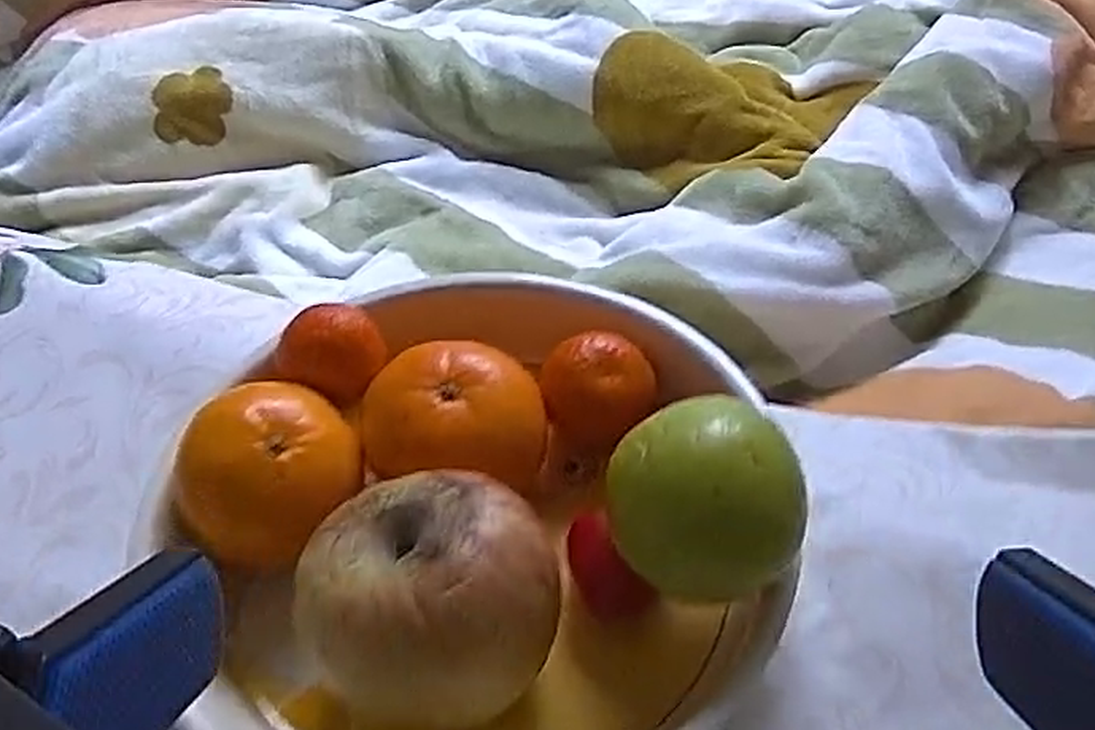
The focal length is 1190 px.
more remote of the green fruit at pixel x=701, y=476 and the flowered quilt at pixel x=975, y=123	The flowered quilt
the green fruit at pixel x=701, y=476 grip opening	0.051 metres
the large yellowish apple at pixel x=428, y=597 span across	0.067 metres
the large yellowish apple at pixel x=428, y=597 distance from the green fruit at pixel x=701, y=476	0.074 metres
